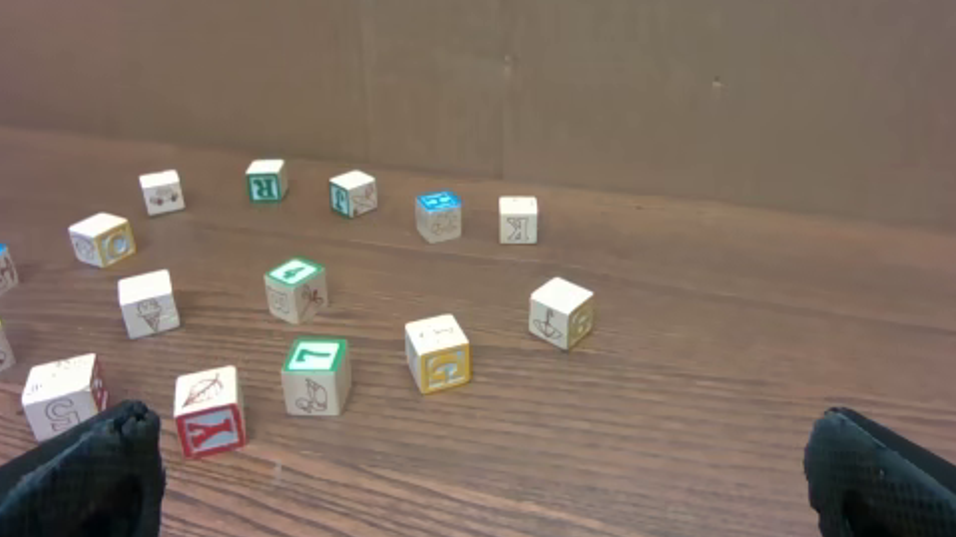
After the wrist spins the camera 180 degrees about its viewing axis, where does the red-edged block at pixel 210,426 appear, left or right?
right
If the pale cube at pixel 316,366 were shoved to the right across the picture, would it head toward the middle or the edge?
the middle
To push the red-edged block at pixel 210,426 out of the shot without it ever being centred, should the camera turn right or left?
right
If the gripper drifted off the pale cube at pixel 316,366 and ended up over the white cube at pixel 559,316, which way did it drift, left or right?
right
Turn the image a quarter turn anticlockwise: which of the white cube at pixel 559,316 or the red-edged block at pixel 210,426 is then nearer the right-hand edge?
the red-edged block
